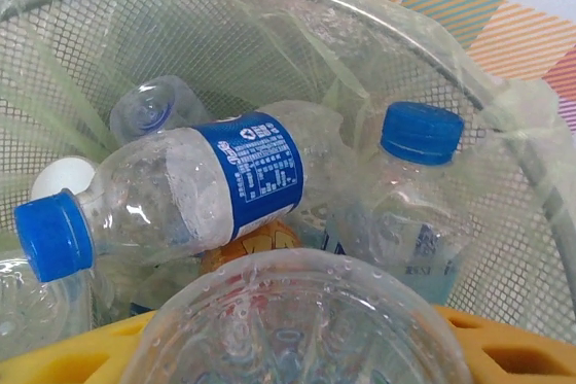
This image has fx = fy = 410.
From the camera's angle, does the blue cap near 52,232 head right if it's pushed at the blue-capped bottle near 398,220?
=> Yes.
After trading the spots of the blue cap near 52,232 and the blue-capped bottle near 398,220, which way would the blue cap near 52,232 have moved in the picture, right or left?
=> Right.
